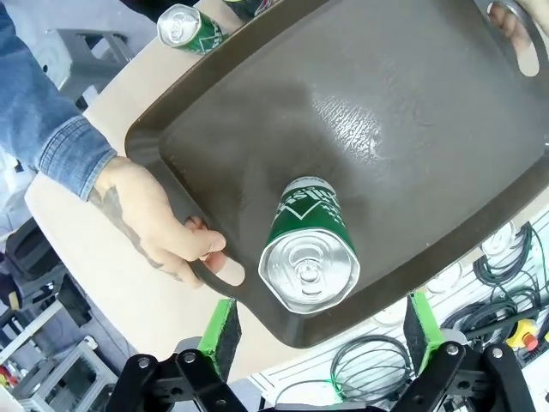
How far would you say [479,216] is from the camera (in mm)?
275

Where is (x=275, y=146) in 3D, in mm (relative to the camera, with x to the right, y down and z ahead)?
(2, -58, 281)

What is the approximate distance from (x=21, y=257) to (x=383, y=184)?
1733mm

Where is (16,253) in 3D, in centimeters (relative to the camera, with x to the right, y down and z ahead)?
(-134.6, 23.0, 121.4)

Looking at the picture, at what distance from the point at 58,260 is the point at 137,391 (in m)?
1.87

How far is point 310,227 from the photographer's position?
18.1 centimetres

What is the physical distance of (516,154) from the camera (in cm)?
25.9

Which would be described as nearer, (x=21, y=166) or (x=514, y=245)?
(x=514, y=245)

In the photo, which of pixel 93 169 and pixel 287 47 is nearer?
pixel 93 169

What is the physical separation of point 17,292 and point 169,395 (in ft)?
6.01

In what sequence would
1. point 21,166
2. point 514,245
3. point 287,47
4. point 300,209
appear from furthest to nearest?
point 21,166 → point 514,245 → point 287,47 → point 300,209

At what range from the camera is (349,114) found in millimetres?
267

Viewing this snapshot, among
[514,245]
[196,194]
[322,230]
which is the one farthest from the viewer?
[514,245]

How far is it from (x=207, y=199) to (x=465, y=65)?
0.29 meters

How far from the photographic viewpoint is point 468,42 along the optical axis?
0.23 metres

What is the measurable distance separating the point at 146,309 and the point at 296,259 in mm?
491

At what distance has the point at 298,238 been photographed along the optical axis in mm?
179

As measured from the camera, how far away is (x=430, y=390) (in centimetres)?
7.3

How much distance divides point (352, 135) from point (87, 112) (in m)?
0.44

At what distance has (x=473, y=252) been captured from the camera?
0.45 m

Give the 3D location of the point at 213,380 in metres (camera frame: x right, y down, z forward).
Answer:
(-0.020, 0.056, 0.089)

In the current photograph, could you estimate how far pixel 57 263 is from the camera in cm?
150.4
